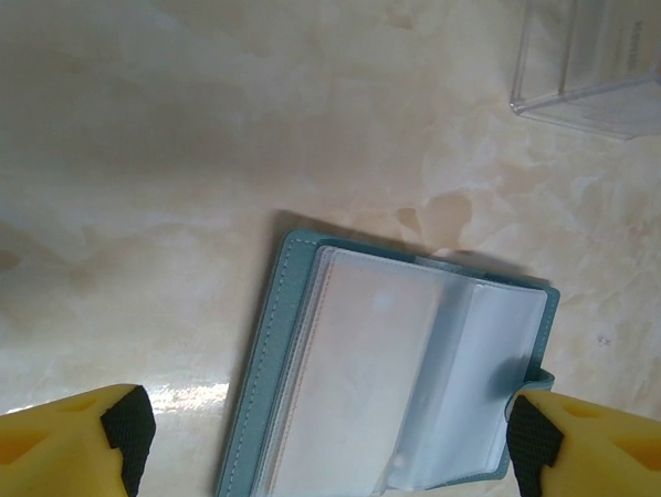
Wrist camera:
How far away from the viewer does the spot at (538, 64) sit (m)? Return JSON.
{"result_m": 0.190}

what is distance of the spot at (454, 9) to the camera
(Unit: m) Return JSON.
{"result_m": 0.163}

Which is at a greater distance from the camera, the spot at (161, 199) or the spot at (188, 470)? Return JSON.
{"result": "spot at (188, 470)"}

